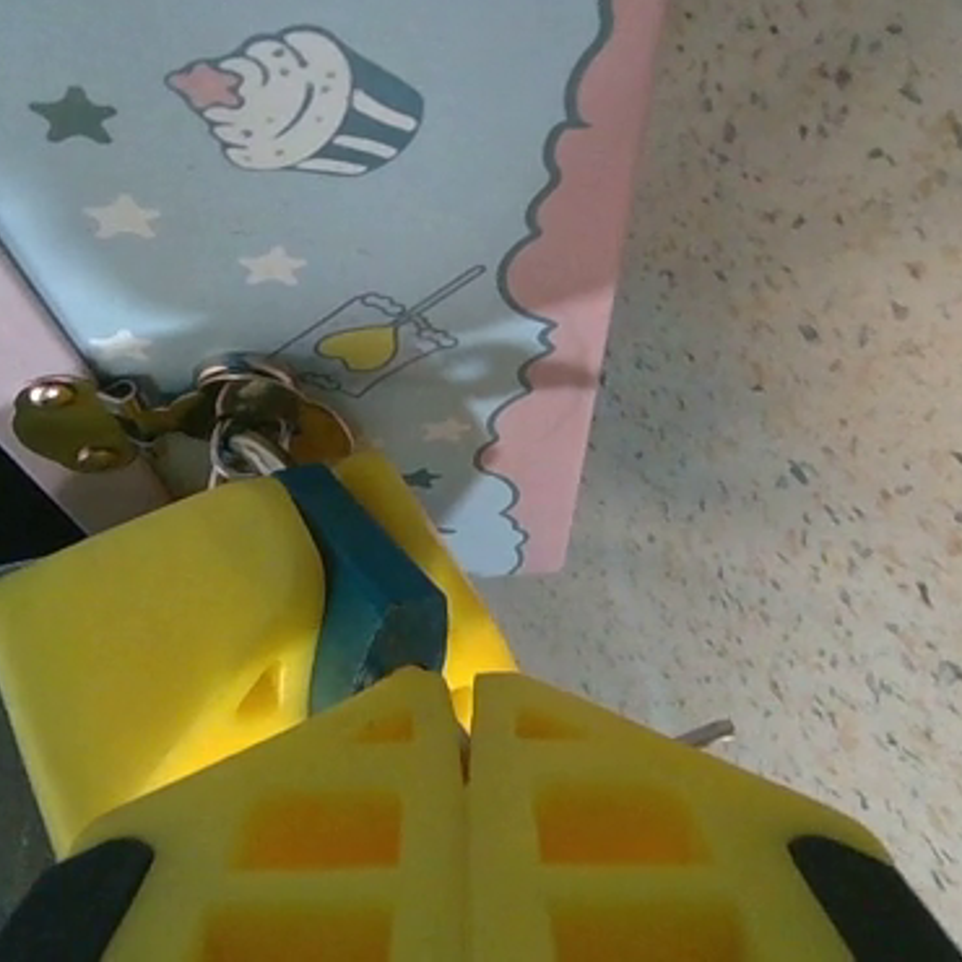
**The tiny bluish metal padlock at 357,594: how far in front of the fingers, along the direction the hand points (millimeters)? Leave out the unit.**
9

**Would you need to slide right to line up with the tiny bluish metal padlock at 357,594? Return a boolean.**
False

